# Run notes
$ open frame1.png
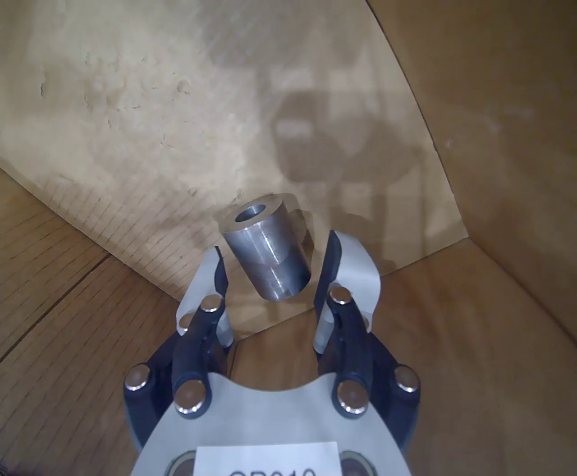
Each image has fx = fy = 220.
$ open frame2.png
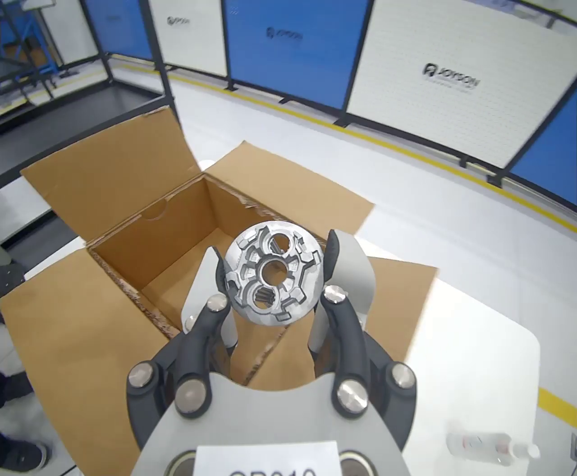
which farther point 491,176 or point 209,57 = point 209,57
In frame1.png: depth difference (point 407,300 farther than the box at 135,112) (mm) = 26
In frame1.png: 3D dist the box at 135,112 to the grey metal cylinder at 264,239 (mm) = 96
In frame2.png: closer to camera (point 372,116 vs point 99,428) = point 99,428
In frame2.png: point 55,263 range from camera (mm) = 279
